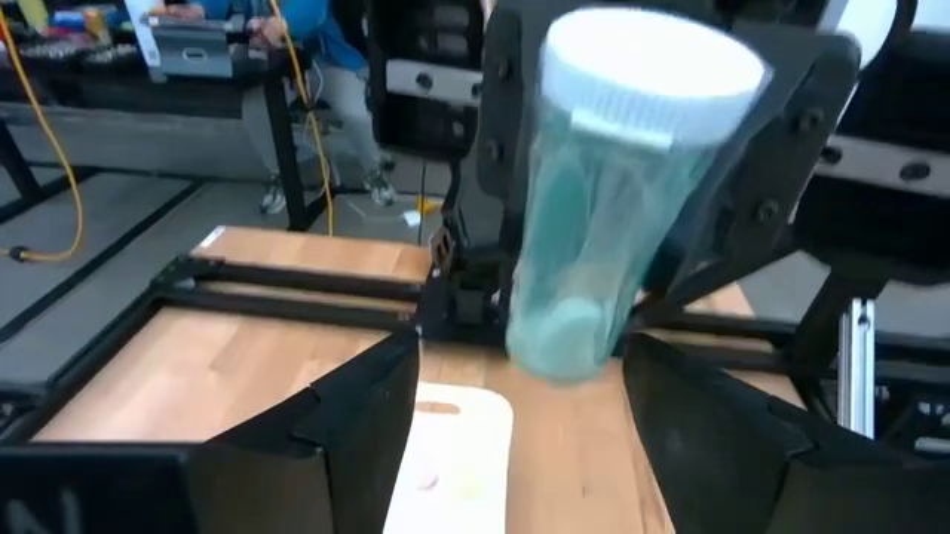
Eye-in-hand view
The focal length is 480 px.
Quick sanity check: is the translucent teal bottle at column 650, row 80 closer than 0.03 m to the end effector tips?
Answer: no
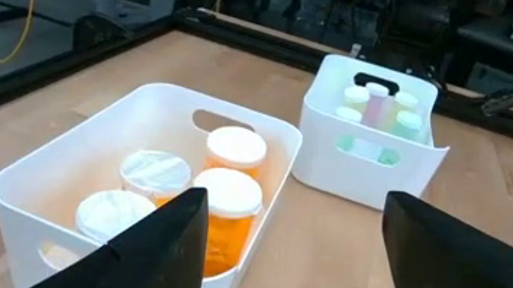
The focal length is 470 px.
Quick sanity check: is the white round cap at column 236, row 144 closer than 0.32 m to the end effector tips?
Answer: yes
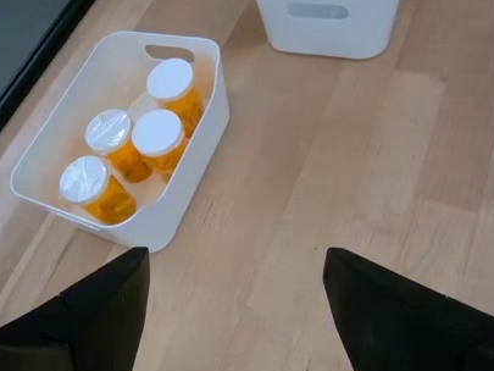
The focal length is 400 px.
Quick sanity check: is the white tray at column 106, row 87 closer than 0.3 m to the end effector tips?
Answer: no
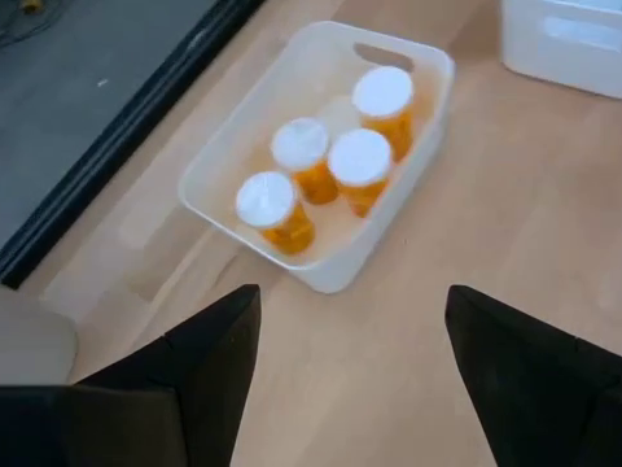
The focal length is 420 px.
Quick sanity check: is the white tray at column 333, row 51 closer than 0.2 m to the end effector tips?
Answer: no
